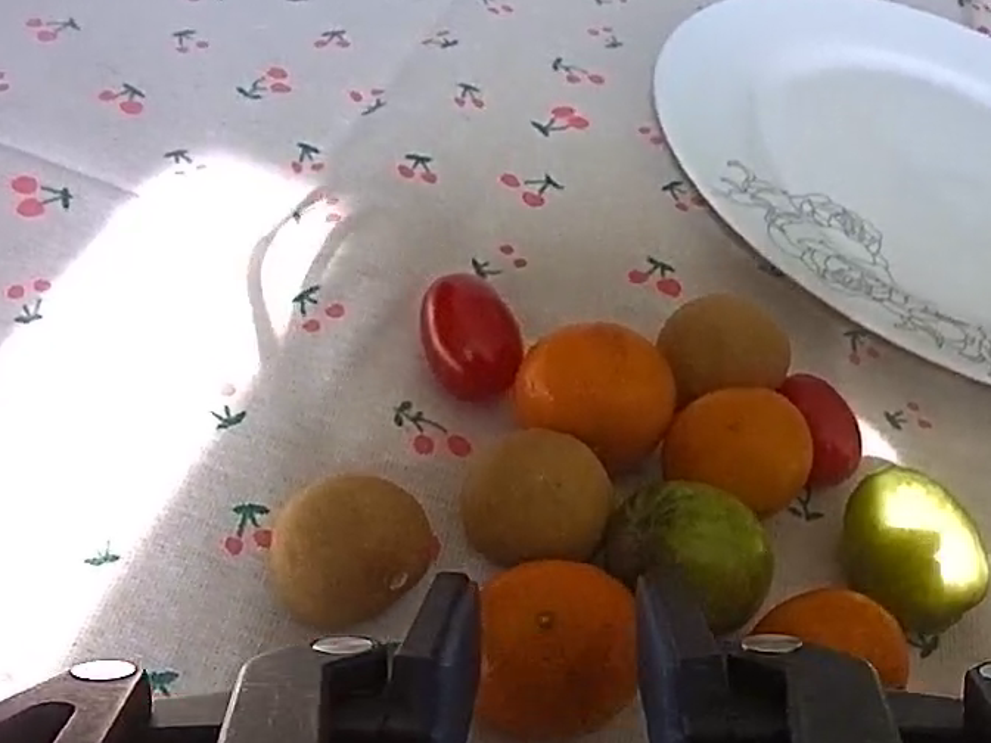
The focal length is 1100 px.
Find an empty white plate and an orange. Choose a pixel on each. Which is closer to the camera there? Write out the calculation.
Empty white plate: pixel (951, 185), depth: about 34.5 cm
Orange: pixel (556, 644), depth: about 18.1 cm
Compare the depths: 18.1 < 34.5
Closer: orange
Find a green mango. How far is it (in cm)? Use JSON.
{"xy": [915, 549], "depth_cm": 21.3}
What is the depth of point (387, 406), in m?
0.233
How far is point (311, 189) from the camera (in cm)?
27.4
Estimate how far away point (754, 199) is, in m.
0.296
